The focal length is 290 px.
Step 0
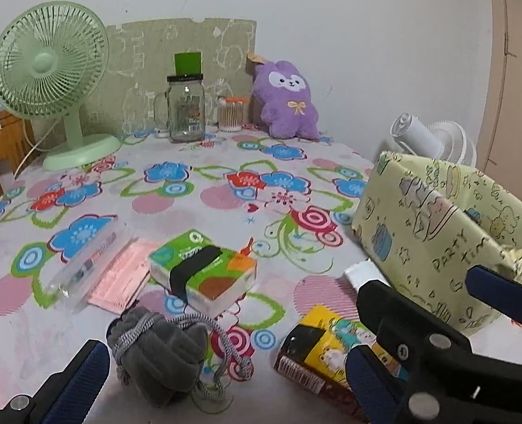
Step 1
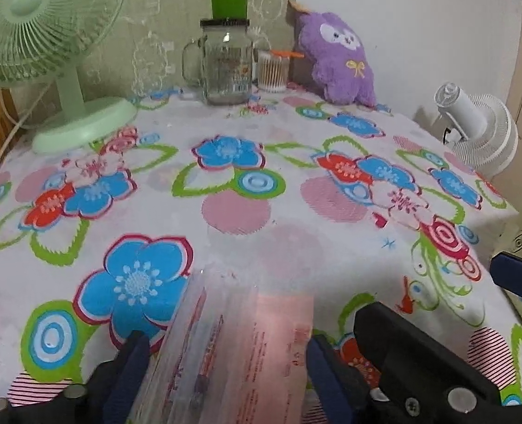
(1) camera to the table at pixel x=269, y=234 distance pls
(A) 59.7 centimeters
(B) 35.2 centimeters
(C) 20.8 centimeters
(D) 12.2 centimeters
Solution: C
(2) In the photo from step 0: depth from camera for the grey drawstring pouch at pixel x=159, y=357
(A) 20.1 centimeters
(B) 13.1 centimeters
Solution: B
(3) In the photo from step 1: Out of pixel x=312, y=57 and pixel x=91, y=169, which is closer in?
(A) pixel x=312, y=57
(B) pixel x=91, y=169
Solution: B
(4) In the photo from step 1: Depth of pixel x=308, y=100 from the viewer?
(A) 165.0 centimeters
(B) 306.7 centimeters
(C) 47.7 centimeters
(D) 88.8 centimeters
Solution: C
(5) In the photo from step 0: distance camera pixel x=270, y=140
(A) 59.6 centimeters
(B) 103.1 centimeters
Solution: A
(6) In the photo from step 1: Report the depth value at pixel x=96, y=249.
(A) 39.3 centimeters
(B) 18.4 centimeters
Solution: B
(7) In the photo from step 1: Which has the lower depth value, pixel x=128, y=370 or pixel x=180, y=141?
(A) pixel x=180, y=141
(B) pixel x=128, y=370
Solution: B
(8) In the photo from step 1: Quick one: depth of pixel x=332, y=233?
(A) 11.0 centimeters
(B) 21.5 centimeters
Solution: B
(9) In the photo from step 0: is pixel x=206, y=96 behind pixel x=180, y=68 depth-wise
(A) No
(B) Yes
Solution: B
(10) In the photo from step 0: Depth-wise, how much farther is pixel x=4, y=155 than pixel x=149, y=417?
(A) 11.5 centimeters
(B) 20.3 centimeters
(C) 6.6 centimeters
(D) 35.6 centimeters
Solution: D
